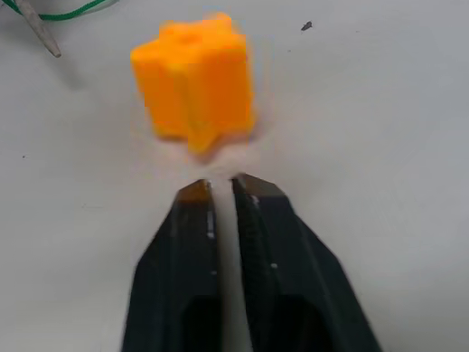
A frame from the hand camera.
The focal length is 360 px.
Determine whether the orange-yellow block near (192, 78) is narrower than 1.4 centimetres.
No.

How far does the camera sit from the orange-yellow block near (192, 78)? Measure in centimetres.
9.2 centimetres.

